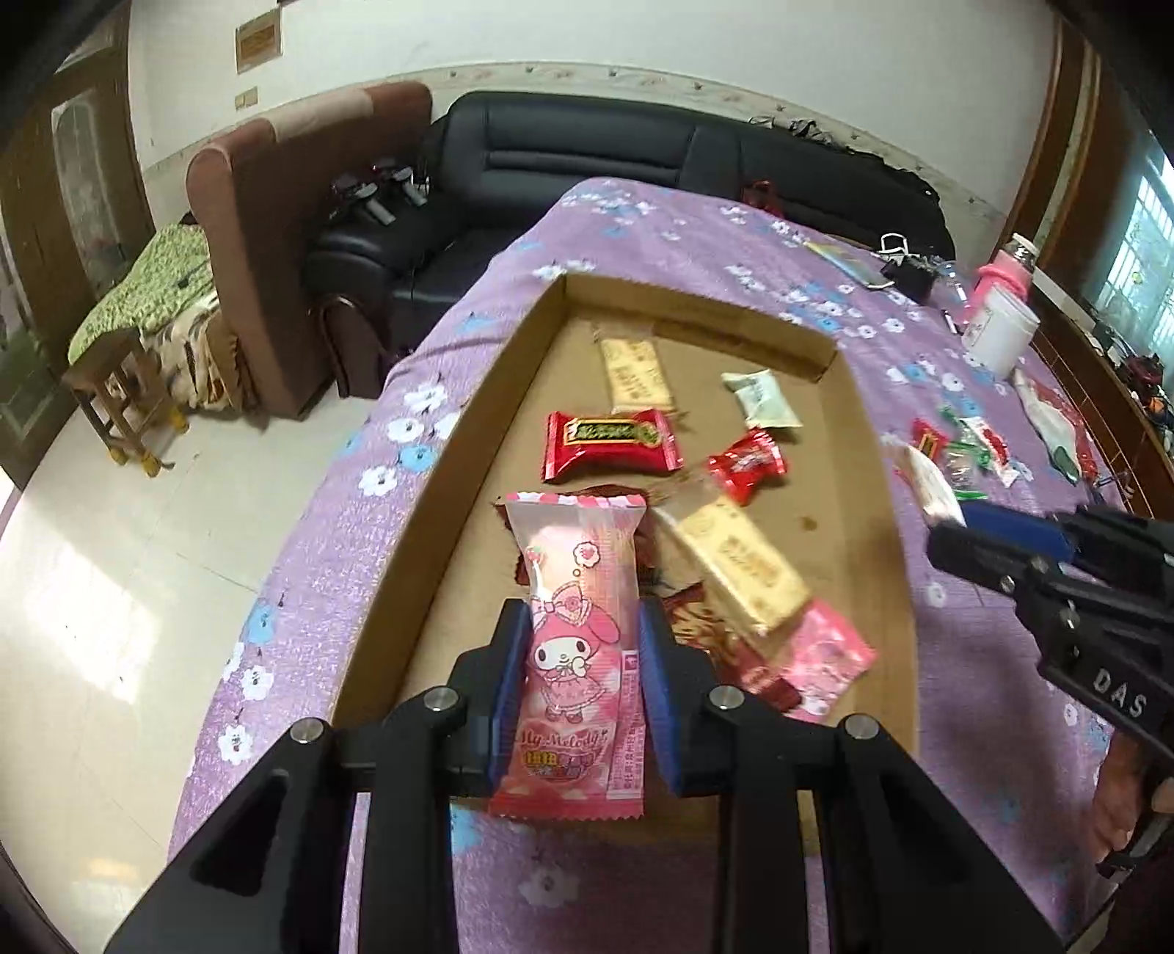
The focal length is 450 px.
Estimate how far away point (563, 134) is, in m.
1.072
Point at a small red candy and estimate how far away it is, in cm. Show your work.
Location: (749, 467)
Edge pixels: (733, 443), (761, 484)
Size in the image = √((761 − 733)² + (484 − 443)²) = 50 px
True size ≈ 2.5 cm
Distance = focal length × true size / size in the image = 450 × 2.5 / 50 = 22.5 cm
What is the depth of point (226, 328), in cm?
91.4
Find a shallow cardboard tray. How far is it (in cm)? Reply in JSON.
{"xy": [382, 617], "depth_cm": 14.0}
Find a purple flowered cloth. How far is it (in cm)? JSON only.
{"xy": [353, 470], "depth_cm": 20.6}
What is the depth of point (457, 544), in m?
0.191
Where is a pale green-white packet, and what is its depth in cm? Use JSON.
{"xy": [764, 397], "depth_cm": 24.6}
